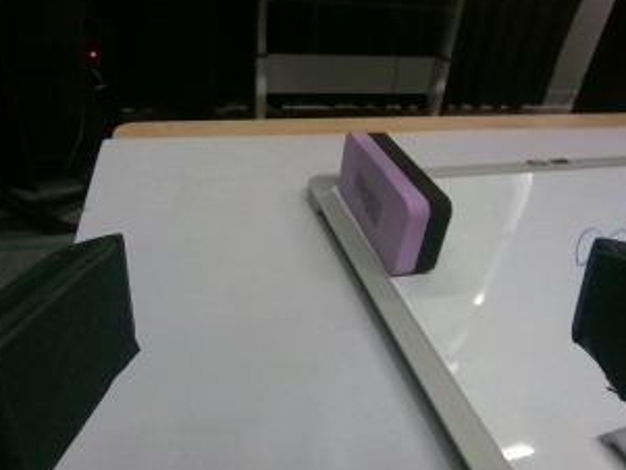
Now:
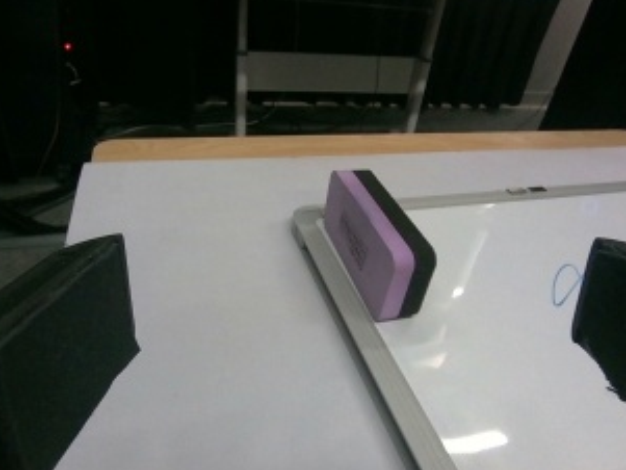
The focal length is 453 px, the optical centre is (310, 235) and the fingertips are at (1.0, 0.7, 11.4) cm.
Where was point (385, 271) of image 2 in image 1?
[400, 220]
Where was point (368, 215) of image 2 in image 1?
[382, 169]
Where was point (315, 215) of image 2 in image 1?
[330, 182]
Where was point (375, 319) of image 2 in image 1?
[390, 273]
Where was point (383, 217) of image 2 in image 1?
[398, 171]
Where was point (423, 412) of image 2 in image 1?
[442, 362]
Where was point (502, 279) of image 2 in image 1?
[523, 242]
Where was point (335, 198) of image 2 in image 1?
[350, 159]
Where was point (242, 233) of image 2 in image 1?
[257, 200]
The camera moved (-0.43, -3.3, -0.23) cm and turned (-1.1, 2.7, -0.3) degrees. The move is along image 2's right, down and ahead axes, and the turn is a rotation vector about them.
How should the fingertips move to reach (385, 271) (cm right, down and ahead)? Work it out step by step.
Same point in image 1: (400, 220)
Lens distortion: small
Without the rotation = (400, 220) rotated by (1.1, -2.7, 0.3) degrees = (378, 212)
Parallax in y = 212 - 271 = -59 px
Pixels from centre = 212 - 235 = -23 px
Depth = (focal length * move down - pixels from centre * move ahead) / parallax = (453 * (-3.3) - (-23) * (-0.23)) / (-59) = (-1494.9 - 5.29) / (-59) = -1500.19 / (-59) = 25.4 cm
Right of the camera = (x - centre x) * depth / focal length = (385 - 310) * 25.4 / 453 = 4.2 cm
Down from the camera = (y - centre y) * depth / focal length = (271 - 235) * 25.4 / 453 = 2.0 cm
From the fingertips = (right, down, depth) - fingertips = (4.2, 2.0, 25.4) - (1.0, 0.7, 11.4) = (3.2, 1.3, 14.0) cm
Is that point where the fingertips would close? no
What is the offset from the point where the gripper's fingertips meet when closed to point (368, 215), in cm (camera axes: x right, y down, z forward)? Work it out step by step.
Same point in image 1: (382, 169)
Lens distortion: small
Without the rotation = (382, 169) rotated by (1.1, -2.7, 0.3) degrees = (361, 161)
Parallax in y = 161 - 215 = -54 px
Pixels from centre = 161 - 235 = -74 px
Depth = (focal length * move down - pixels from centre * move ahead) / parallax = (453 * (-3.3) - (-74) * (-0.23)) / (-54) = (-1494.9 - 17.02) / (-54) = -1511.92 / (-54) = 28.0 cm
Right of the camera = (x - centre x) * depth / focal length = (368 - 310) * 28.0 / 453 = 3.6 cm
Down from the camera = (y - centre y) * depth / focal length = (215 - 235) * 28.0 / 453 = -1.2 cm
From the fingertips = (right, down, depth) - fingertips = (3.6, -1.2, 28.0) - (1.0, 0.7, 11.4) = (2.6, -1.9, 16.6) cm
Is that point where the fingertips would close? no
